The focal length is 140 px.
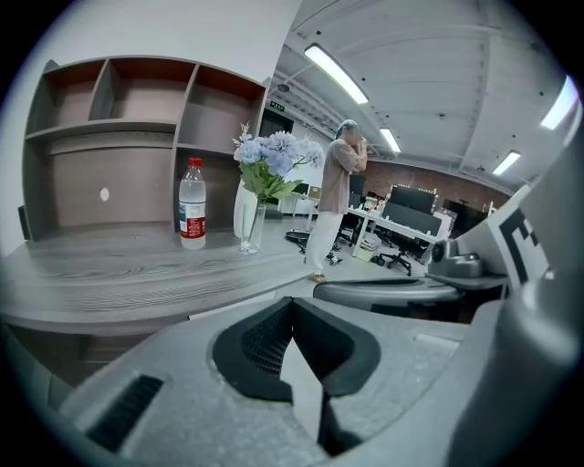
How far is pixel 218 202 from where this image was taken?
1.759 ft

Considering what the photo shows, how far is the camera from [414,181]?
132.75 inches

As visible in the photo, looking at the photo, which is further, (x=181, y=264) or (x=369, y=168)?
(x=369, y=168)

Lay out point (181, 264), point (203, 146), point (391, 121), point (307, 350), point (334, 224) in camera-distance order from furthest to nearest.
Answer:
point (391, 121), point (334, 224), point (203, 146), point (181, 264), point (307, 350)

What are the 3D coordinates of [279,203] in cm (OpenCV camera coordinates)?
(-37.9, -73.4, 385.0)

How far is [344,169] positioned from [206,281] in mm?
1238

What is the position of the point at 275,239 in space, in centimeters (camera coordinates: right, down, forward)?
(-31.5, 17.3, 239.4)

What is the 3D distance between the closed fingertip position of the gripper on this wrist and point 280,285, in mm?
178

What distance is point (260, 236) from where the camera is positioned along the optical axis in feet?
1.232

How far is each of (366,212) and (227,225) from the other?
83.40 inches

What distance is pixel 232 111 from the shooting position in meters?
0.422

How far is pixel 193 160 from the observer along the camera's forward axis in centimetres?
25.0

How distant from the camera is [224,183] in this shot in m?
0.527

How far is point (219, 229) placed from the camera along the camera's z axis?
18.54 inches

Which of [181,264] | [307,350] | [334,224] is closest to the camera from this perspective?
[307,350]

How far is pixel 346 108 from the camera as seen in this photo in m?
2.310

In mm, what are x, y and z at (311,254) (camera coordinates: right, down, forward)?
(190, 250, 1378)

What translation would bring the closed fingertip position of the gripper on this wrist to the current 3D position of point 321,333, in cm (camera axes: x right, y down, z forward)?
(0.9, 0.8, -4.1)

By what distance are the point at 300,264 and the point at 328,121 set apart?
164.33 inches

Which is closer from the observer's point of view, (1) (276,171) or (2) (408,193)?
(1) (276,171)

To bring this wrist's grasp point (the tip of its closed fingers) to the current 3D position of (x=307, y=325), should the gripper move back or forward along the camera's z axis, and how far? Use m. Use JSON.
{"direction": "back", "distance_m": 0.029}

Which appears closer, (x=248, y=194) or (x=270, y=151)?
(x=270, y=151)

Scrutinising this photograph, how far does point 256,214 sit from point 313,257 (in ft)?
3.676

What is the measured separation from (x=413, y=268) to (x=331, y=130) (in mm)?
4146

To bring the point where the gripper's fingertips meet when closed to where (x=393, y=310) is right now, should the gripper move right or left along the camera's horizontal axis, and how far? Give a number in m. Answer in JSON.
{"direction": "right", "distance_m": 0.049}

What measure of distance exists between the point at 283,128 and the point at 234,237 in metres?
3.831

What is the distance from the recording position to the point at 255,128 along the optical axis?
423 millimetres
